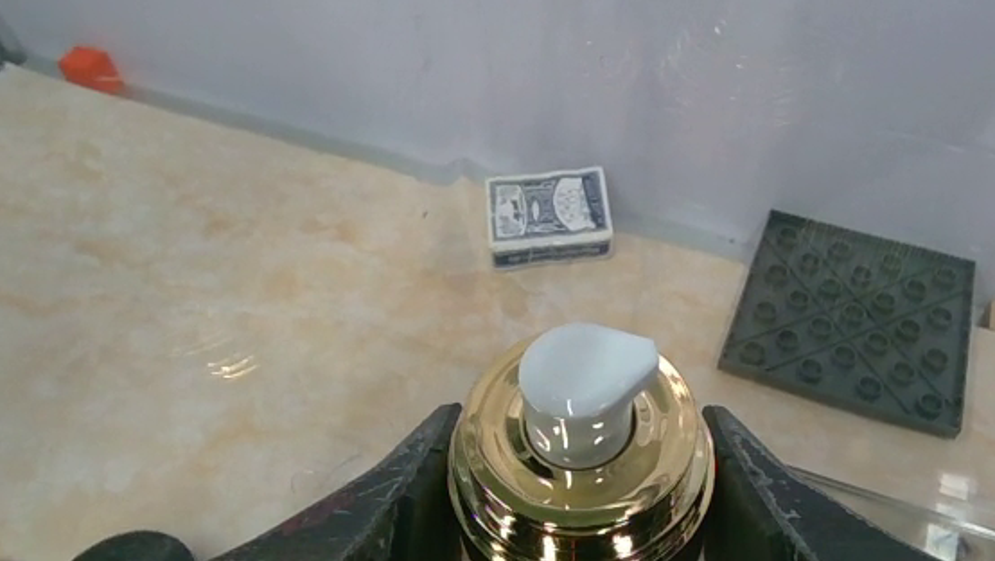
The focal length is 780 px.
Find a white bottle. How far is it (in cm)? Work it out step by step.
Pixel: (581, 479)
Endpoints: (464, 534), (695, 534)
Size in pixels = 695 - 464 = 231 px
True size: about 3.5 cm
Distance from the camera = focal length * true size / size in pixels = 780 * 3.5 / 231 = 11.8 cm
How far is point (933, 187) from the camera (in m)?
0.448
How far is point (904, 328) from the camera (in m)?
0.444
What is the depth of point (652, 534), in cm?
11.3
